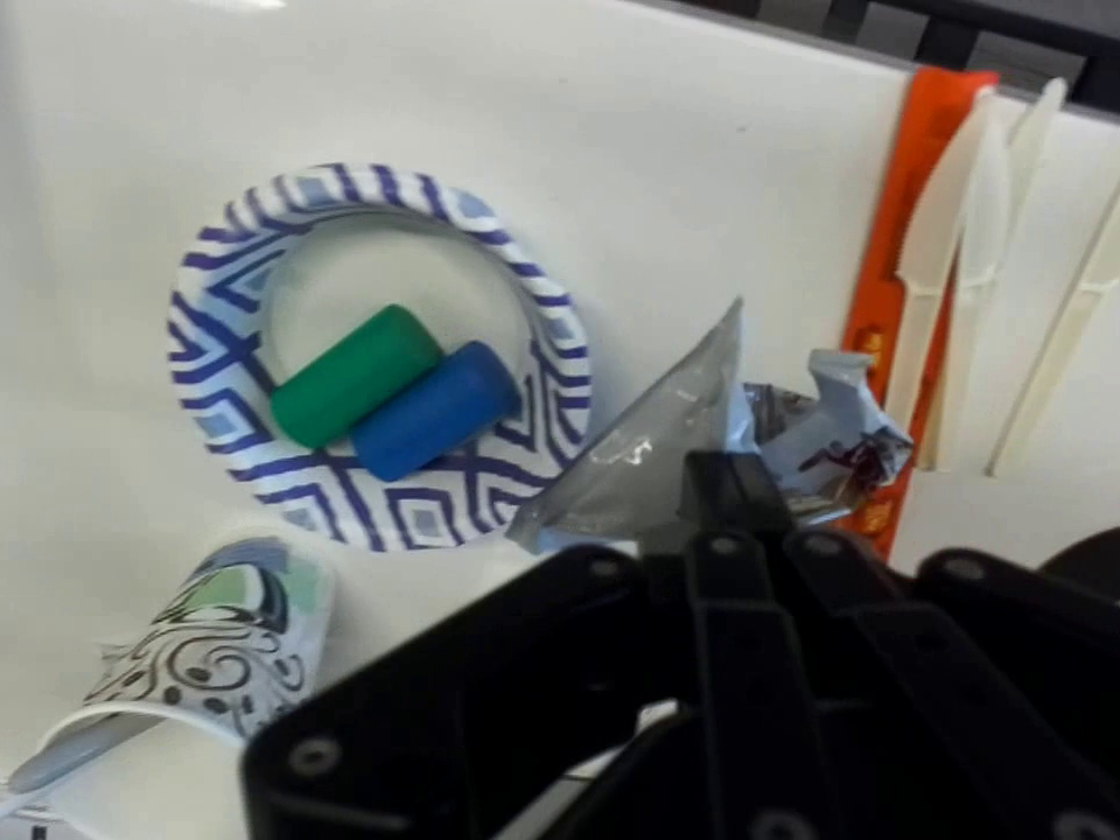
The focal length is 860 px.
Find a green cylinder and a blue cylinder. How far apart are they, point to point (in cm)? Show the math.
Green cylinder: pixel (355, 376), depth ≈ 31.1 cm
Blue cylinder: pixel (436, 411), depth ≈ 31.7 cm
Difference across the image ≈ 3.2 cm
Depth difference = 31.7 - 31.1 = 0.6 cm
Straight-line distance = √(difference across the image² + depth difference²) = √(3.2² + 0.6²) = 3.3 cm
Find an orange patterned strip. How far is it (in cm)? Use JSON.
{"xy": [889, 222], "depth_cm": 29.6}
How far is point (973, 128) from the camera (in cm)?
27.0
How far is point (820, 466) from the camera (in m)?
0.183
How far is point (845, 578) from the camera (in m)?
0.119
